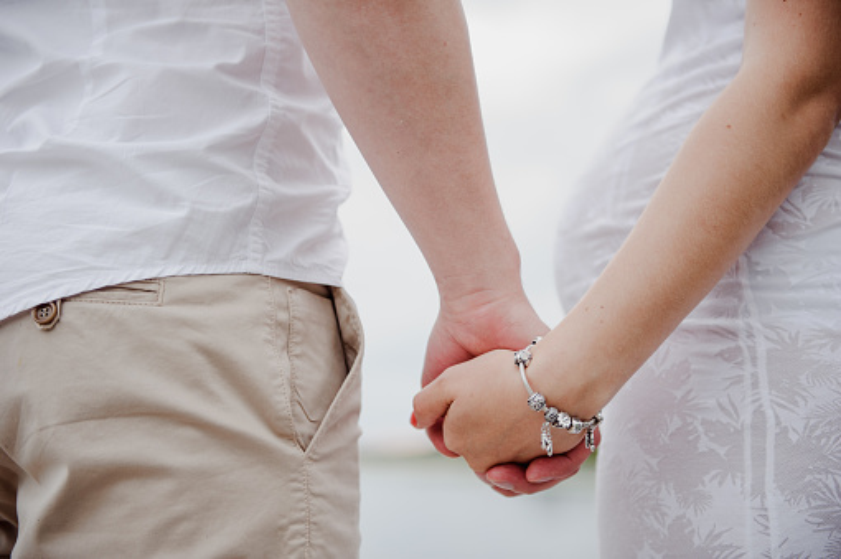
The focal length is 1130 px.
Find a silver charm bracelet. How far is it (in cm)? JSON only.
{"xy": [553, 411], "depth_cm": 57.2}
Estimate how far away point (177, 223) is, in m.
0.534
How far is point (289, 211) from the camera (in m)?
0.572
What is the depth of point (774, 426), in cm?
55.2
